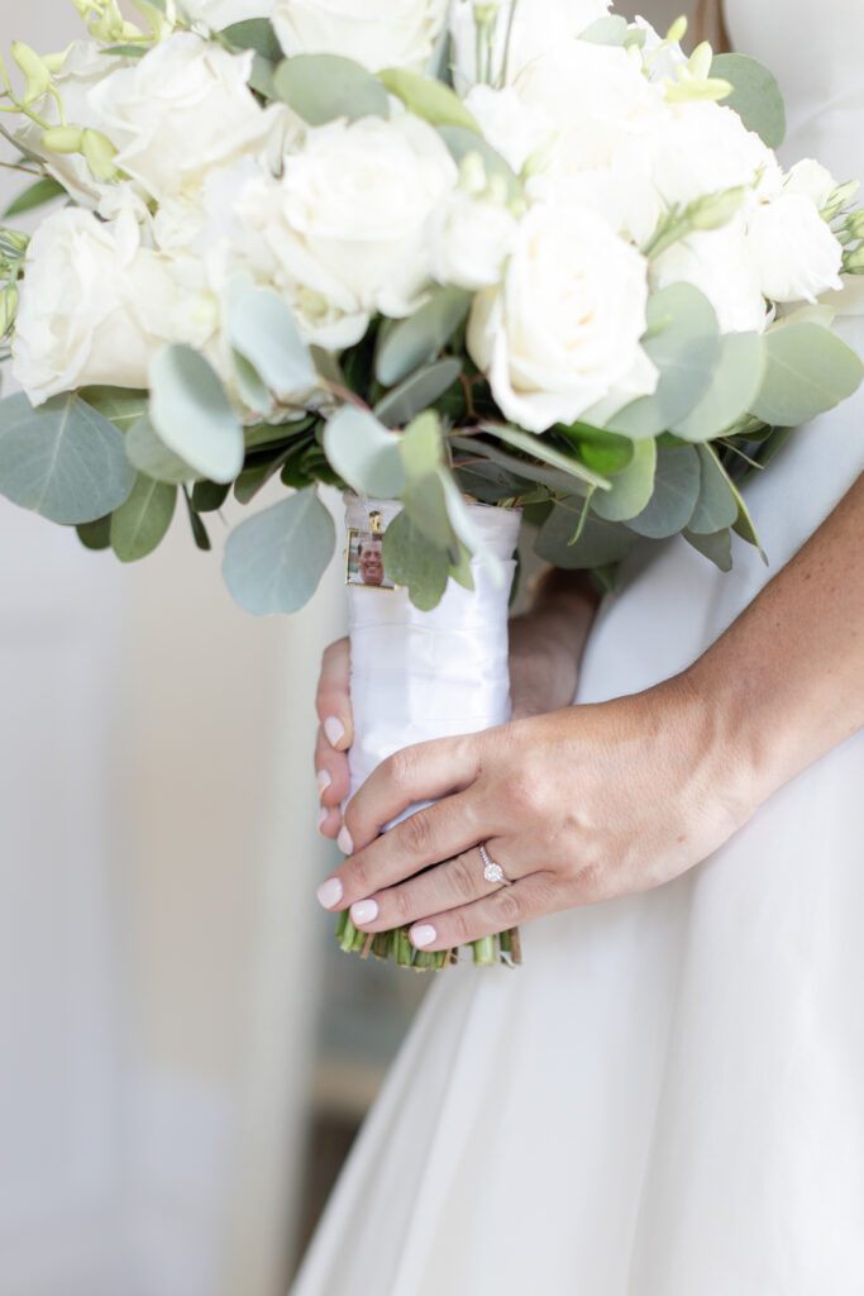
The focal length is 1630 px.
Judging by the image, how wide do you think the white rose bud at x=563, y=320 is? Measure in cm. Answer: Approximately 5.5 centimeters.
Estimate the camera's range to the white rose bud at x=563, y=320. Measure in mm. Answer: Depth: 531 millimeters.
